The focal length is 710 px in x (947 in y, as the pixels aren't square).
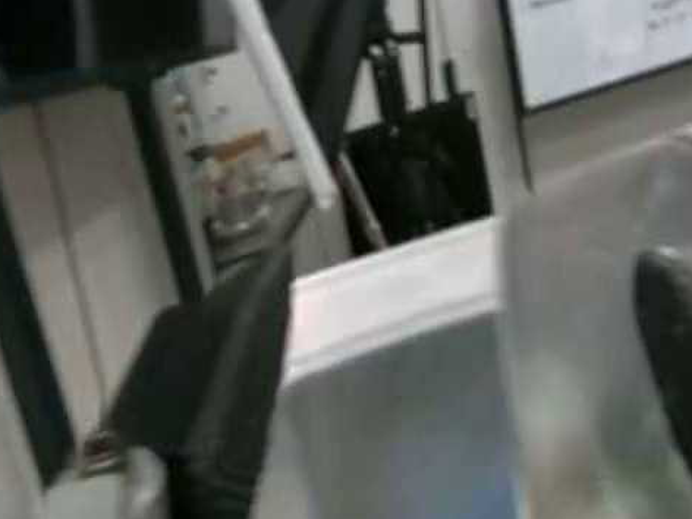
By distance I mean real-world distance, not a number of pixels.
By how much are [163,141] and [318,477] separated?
3.590ft

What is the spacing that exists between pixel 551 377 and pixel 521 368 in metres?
0.01

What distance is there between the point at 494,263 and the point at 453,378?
1.64 inches

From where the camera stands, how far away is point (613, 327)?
1.004 feet

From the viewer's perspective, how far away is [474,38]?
2.44 meters

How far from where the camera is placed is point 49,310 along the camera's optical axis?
952mm

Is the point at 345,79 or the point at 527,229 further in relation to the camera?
the point at 345,79

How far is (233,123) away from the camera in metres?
2.41

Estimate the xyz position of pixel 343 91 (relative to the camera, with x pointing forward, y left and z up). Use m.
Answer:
(1.200, 0.001, 0.210)

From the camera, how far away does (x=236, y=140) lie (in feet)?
7.87

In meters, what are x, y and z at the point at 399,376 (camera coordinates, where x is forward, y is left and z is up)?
(0.300, -0.023, -0.037)

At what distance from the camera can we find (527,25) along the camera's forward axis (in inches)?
89.56

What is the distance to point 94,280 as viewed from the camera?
107.2 centimetres

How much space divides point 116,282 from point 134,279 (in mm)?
60

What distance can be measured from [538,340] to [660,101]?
2.52 metres

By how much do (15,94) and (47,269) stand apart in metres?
0.20

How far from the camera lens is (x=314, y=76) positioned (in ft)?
3.87

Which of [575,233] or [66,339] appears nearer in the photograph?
[575,233]

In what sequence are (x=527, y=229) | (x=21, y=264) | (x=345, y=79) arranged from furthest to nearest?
(x=345, y=79) → (x=21, y=264) → (x=527, y=229)

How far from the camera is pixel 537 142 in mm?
2606

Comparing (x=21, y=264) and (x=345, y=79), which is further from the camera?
(x=345, y=79)

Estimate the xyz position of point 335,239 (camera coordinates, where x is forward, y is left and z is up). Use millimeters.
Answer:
(2465, 32, 49)

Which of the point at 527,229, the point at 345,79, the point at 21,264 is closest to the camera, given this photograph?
the point at 527,229
